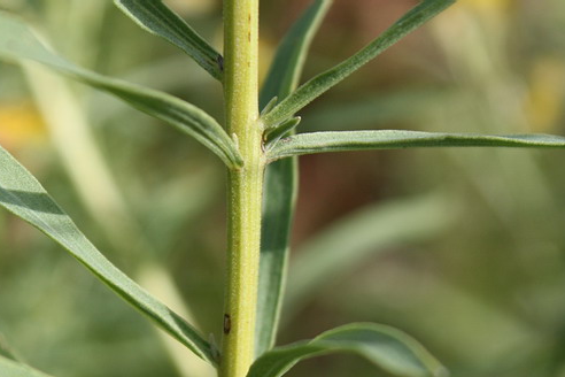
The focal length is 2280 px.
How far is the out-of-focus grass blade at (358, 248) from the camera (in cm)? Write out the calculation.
Edge pixels: (285, 289), (455, 202)
Real span: about 4.6 cm
Apparent span = sqrt((455 - 285)^2 + (289 - 202)^2) = 191 px
Depth = focal length * real span / apparent span = 2280 * 4.6 / 191 = 54.9 cm
